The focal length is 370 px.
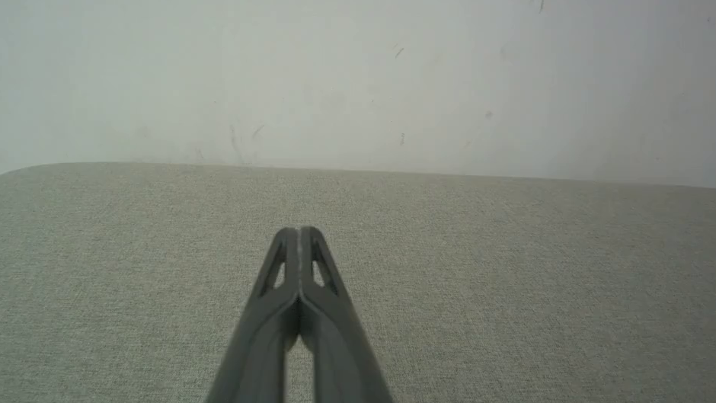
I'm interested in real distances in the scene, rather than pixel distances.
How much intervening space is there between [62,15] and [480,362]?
2.005 ft

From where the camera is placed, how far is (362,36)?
20.06 inches

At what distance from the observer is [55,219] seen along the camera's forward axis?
0.316 meters

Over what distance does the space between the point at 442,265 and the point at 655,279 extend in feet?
0.575

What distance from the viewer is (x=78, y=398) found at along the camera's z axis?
18.8 centimetres

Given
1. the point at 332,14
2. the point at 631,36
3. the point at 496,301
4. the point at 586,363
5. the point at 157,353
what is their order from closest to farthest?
the point at 157,353 < the point at 586,363 < the point at 496,301 < the point at 332,14 < the point at 631,36

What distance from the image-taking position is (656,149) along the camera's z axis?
0.665 m

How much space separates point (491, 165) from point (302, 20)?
0.376m

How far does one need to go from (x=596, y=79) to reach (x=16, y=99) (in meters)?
0.860

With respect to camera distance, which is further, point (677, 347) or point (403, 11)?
point (403, 11)

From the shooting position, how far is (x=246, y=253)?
0.965 ft

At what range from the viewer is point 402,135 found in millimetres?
600

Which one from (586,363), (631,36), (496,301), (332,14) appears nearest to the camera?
(586,363)

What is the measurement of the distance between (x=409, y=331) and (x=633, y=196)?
379mm

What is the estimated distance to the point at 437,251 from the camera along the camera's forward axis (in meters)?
0.324

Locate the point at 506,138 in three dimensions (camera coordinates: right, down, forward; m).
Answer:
(0.230, -0.100, 0.622)

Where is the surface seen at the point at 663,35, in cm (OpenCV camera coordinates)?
(42.6, -23.3, 55.6)

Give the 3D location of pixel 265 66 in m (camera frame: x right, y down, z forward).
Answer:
(-0.130, -0.190, 0.516)

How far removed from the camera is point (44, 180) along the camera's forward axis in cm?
38.1

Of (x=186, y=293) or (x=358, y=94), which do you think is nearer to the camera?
(x=186, y=293)

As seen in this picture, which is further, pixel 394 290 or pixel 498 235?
pixel 498 235

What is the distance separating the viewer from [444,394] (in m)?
0.220

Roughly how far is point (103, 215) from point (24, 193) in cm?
12.2
